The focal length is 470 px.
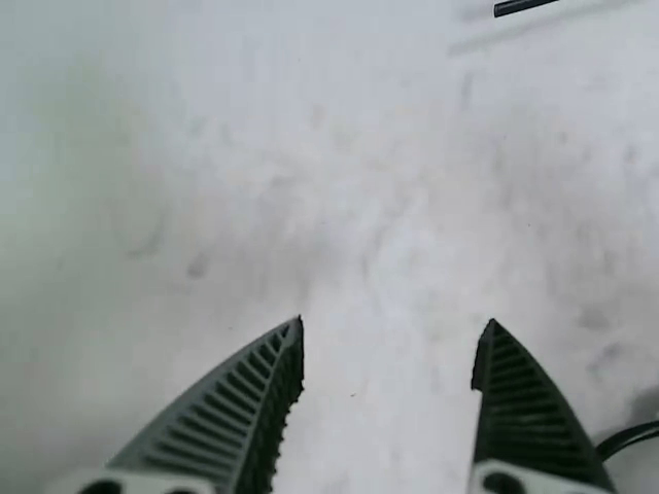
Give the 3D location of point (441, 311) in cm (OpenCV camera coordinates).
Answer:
(4.5, 2.6, 17.4)

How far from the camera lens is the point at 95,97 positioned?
18.4 cm

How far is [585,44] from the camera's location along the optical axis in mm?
179

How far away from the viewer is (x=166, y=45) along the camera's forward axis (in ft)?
0.604

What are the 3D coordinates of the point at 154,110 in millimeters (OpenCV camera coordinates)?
(-64, -50, 183)

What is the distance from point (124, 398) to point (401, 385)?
0.338ft

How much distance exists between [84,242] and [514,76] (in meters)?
0.176

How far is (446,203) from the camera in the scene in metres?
0.176

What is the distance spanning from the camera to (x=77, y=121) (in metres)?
0.183

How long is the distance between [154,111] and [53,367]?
0.343ft

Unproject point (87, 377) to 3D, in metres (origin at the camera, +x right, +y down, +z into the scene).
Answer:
(-0.087, 0.051, 0.176)

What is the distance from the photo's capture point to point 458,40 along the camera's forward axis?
0.180 metres

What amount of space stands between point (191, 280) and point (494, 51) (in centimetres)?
14.5

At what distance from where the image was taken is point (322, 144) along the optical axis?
0.589 feet

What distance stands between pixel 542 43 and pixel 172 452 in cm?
18.5

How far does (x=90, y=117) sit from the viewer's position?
18.3cm

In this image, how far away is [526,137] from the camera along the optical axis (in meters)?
0.177

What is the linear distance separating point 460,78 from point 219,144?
3.77 inches
